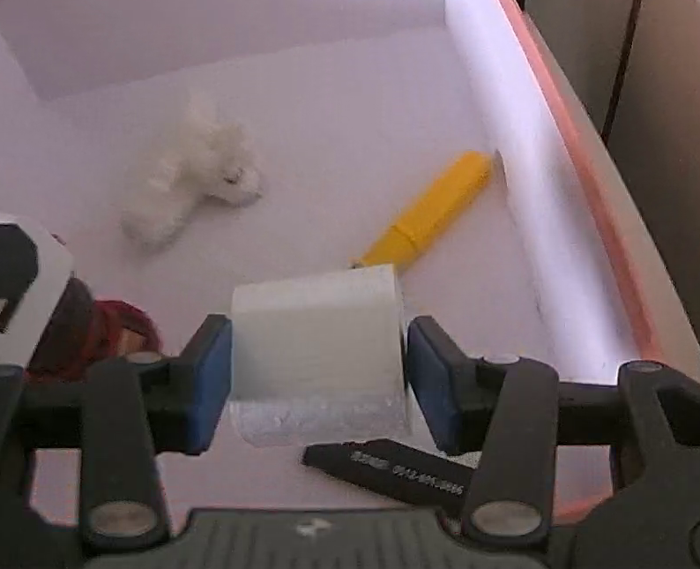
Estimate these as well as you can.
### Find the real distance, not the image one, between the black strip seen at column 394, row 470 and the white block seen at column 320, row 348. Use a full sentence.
The distance of the black strip seen at column 394, row 470 from the white block seen at column 320, row 348 is about 5.5 in.

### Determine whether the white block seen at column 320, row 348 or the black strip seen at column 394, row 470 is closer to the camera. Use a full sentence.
Comparing how far the white block seen at column 320, row 348 and the black strip seen at column 394, row 470 are from the camera, the nearer is the white block.

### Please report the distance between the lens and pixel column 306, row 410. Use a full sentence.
Pixel column 306, row 410 lies at roughly 5.2 in from the camera.

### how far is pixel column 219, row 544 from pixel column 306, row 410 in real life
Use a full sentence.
A straight line from pixel column 306, row 410 to pixel column 219, row 544 would be 2.9 in long.

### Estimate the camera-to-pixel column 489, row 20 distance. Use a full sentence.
The range from the camera to pixel column 489, row 20 is 11.3 in.

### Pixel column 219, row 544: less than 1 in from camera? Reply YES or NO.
NO

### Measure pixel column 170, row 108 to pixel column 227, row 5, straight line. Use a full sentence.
Measured in 3D, the distance from pixel column 170, row 108 to pixel column 227, row 5 is 2.9 in.

